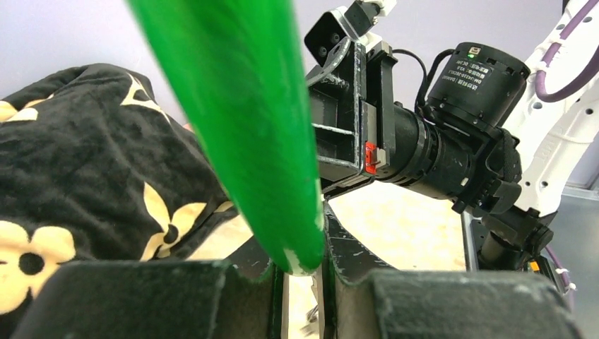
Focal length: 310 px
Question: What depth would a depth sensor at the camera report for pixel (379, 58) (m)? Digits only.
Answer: 0.202

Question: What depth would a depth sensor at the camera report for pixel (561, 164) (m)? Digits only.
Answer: 0.386

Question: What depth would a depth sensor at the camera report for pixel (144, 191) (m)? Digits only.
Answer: 0.461

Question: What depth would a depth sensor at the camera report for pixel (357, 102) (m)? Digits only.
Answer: 0.187

